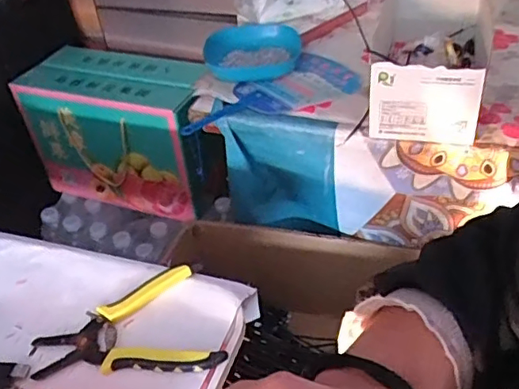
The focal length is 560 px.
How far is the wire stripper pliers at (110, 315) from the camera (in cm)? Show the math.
Opposite edges: (31, 345), (192, 275)
Physical size across the view ≈ 15.4 cm
Size in the image = sqrt((192 - 31)^2 + (345 - 275)^2) = 176 px
Distance = focal length * physical size / size in the image = 560 * 15.4 / 176 = 49.0 cm
